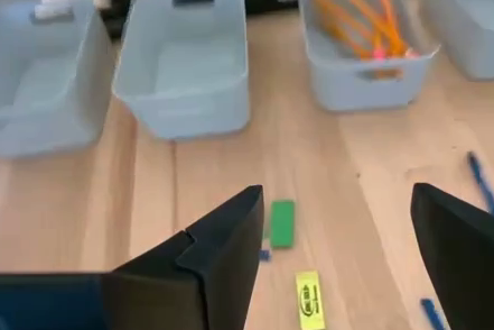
Depth aside, aligning with the slim dark blue pen at (x=426, y=302) needs a move of 94mm right and 181mm down.
Right now, the yellow eraser is 234mm from the gripper tips.
From where the picture was taken, the slim dark blue pen at (x=426, y=302) is about 303mm away.
